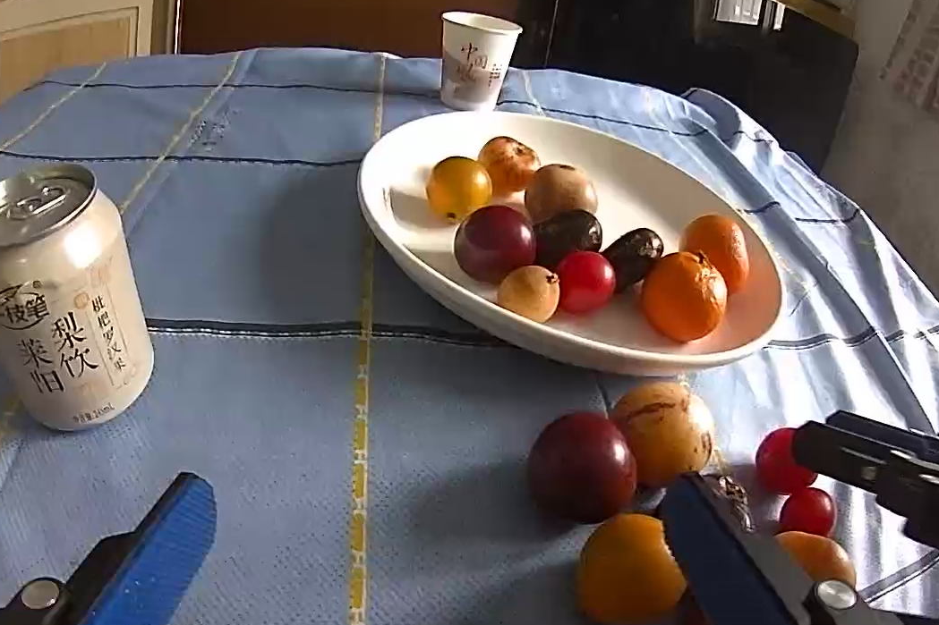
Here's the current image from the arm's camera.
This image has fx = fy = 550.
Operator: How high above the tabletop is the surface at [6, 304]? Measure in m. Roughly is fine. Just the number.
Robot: 0.07
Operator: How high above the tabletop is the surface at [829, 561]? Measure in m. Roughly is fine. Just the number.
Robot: 0.04
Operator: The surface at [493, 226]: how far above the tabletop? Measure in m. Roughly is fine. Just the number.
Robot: 0.04
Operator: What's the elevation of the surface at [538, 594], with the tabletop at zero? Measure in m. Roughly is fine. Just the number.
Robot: 0.00
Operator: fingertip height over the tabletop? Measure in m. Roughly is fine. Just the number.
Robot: 0.06
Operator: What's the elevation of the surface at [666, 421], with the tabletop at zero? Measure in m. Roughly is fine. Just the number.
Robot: 0.03
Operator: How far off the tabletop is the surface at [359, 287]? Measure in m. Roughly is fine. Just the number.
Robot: 0.00
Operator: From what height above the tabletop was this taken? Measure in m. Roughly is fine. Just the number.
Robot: 0.18
